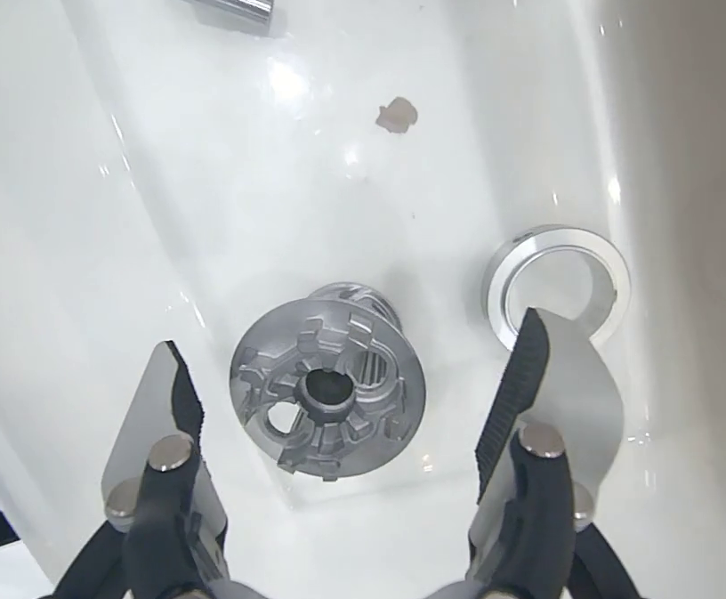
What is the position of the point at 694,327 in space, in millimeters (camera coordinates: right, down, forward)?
(130, 12, 163)

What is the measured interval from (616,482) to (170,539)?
193mm

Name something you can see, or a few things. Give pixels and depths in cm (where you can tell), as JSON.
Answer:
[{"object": "shiny ring", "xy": [554, 237]}, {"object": "grey cast metal hub", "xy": [327, 401], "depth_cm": 13.0}]

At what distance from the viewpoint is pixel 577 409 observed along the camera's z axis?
0.084 metres

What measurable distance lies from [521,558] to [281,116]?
6.04 inches

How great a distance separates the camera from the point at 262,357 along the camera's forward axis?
0.127m

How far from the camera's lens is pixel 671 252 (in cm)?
15.6

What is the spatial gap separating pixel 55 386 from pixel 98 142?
4.65 inches

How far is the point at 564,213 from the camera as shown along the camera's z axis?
15.9 cm

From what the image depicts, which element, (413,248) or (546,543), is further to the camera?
(413,248)

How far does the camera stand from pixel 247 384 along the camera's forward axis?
129 millimetres

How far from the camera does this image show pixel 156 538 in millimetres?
69

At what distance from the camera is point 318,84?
0.509ft

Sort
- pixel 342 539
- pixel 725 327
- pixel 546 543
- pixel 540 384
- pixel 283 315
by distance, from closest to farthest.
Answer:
1. pixel 546 543
2. pixel 540 384
3. pixel 283 315
4. pixel 725 327
5. pixel 342 539

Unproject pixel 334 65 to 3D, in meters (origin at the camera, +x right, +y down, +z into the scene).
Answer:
(-0.011, -0.082, 0.153)

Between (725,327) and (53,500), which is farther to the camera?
(53,500)

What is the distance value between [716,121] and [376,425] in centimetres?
15.8

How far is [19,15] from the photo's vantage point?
156mm
